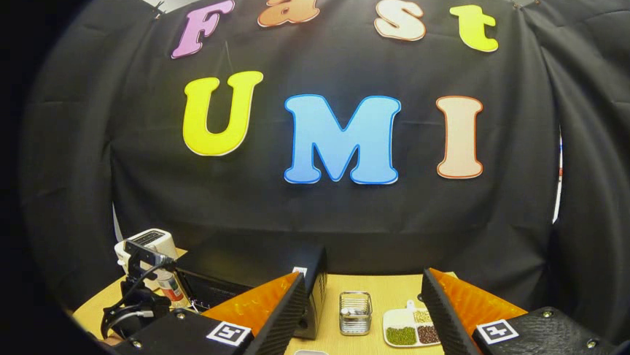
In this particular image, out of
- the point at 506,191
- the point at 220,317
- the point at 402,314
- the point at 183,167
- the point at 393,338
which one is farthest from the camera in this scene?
the point at 183,167

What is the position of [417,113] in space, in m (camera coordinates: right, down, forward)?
(0.308, -0.226, 0.644)

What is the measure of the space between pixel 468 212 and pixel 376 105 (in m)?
0.494

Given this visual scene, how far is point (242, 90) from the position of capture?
0.706 meters

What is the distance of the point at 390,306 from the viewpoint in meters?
0.525

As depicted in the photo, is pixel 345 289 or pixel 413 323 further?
pixel 345 289

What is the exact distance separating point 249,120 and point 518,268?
3.603ft

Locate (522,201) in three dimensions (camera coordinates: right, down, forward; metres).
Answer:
(0.679, 0.097, 0.544)

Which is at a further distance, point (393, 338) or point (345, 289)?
point (345, 289)

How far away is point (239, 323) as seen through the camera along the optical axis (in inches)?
3.29

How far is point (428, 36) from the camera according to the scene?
610 millimetres

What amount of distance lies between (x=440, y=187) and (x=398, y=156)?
0.571ft

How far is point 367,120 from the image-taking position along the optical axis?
2.202ft

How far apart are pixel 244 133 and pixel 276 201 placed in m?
0.266

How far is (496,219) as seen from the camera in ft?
1.966

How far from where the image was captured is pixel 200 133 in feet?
2.405

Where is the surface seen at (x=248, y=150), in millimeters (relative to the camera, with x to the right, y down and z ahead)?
(-219, -96, 733)

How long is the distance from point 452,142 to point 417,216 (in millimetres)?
290

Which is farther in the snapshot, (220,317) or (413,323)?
(413,323)

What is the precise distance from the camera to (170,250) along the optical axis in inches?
26.47

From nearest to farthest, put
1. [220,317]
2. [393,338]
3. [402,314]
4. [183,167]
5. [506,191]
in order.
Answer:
[220,317]
[393,338]
[402,314]
[506,191]
[183,167]

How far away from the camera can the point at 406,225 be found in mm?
678

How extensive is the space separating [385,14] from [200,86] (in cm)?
73.1
